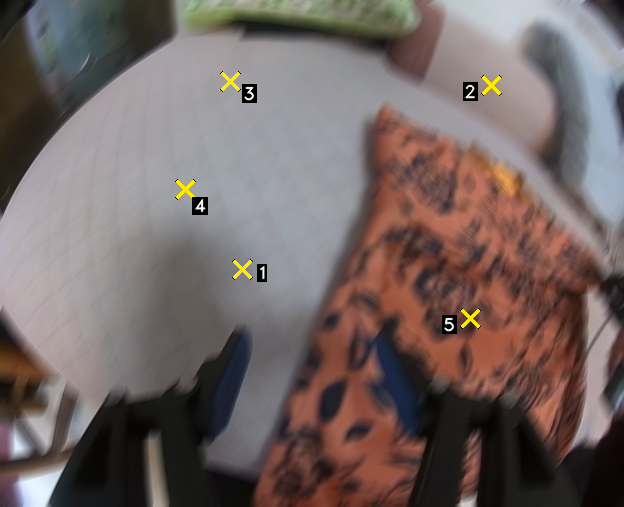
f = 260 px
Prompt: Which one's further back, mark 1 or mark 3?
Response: mark 3

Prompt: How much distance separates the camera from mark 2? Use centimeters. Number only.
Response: 36.9

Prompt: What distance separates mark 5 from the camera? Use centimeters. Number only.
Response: 19.0

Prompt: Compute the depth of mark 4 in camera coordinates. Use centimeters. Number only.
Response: 20.2

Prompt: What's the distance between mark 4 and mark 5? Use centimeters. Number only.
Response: 27.5

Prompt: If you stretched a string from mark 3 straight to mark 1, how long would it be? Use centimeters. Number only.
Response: 27.1

